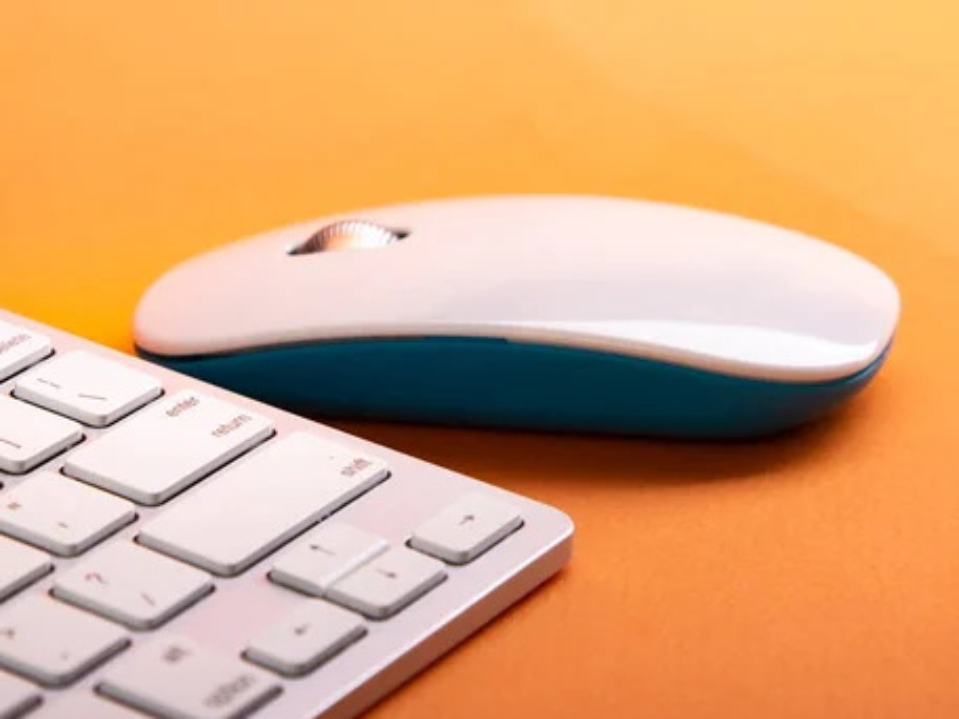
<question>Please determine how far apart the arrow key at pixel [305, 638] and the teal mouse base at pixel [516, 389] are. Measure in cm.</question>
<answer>6.9 cm.</answer>
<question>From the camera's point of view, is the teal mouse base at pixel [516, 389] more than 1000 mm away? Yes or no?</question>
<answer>No.</answer>
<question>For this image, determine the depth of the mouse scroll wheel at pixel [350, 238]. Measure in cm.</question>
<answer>46.0 cm.</answer>
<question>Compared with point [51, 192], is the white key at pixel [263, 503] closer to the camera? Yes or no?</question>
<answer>Yes.</answer>
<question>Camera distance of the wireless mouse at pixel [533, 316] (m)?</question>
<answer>0.434 m.</answer>
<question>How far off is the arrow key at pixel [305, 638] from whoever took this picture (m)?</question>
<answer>0.386 m.</answer>
